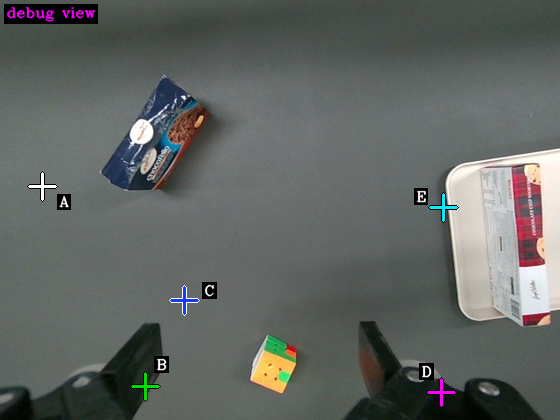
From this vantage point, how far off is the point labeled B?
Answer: 0.132m
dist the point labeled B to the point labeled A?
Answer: 0.568m
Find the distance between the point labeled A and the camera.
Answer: 0.565m
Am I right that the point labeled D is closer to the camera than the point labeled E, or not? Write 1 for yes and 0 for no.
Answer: 1
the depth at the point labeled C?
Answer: 0.579m
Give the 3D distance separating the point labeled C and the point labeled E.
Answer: 0.462m
